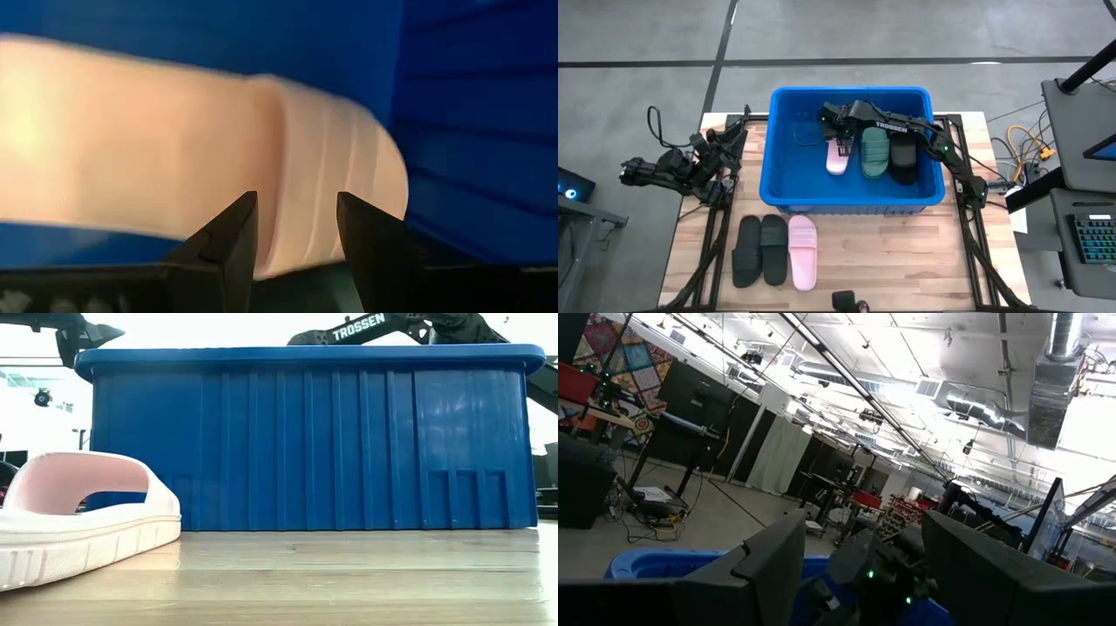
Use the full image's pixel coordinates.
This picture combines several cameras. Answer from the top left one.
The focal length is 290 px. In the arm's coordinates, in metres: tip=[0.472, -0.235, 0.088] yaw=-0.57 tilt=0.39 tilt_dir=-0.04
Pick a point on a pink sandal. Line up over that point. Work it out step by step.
Pink sandal: pixel (297, 174)
Going straight down, the gripper lands at: (287, 189)
Gap right in the image ≈ 0.005 m
Gap up in the image ≈ 0.007 m
Image right, in the arm's axes = (cos(yaw), sin(yaw)) = (cos(-0.57), sin(-0.57)) = (0.842, -0.540)
Image up, in the arm's axes = (-sin(yaw), cos(yaw)) = (0.540, 0.842)
Move = gap right · image right + gap up · image up = 0.005 · (0.842, -0.540) + 0.007 · (0.540, 0.842) = (0.008, 0.003) m
Goal = tip + move = (0.472, -0.235) + (0.008, 0.003) = (0.480, -0.232) m
Distance to move = √(0.008² + 0.003²) = 0.009 m
Already lined up (within 0.02 m)? 0.009 < 0.02, so yes
